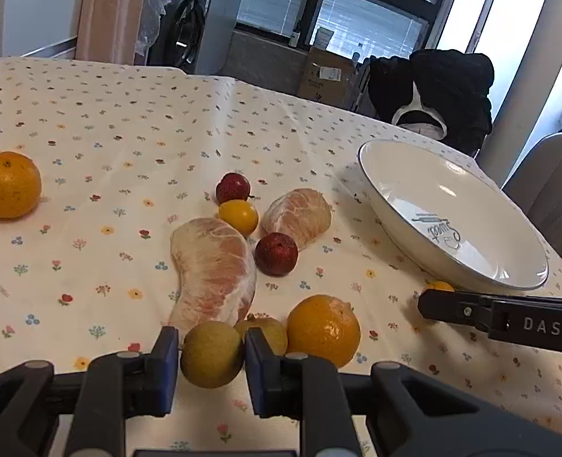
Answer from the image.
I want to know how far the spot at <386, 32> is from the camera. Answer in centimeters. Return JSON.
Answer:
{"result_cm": 259.9}
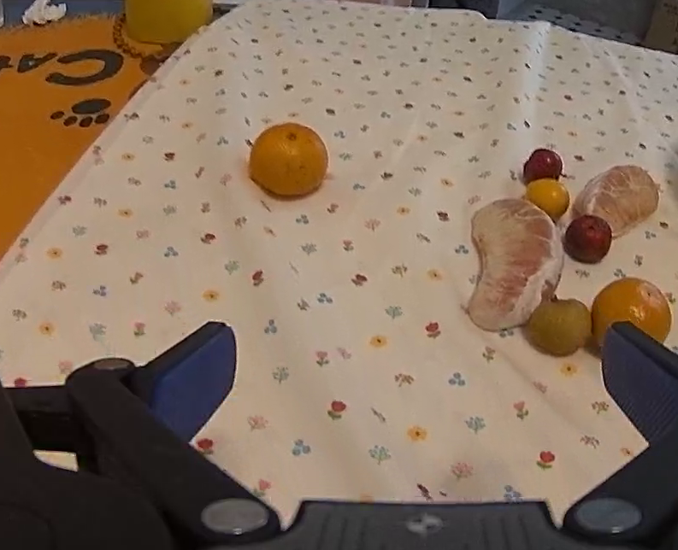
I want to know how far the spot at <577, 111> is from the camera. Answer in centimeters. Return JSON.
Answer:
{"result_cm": 45.2}
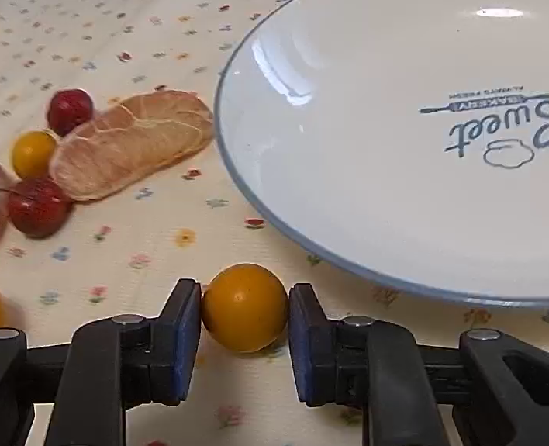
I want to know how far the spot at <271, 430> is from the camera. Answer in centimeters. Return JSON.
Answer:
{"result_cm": 15.2}
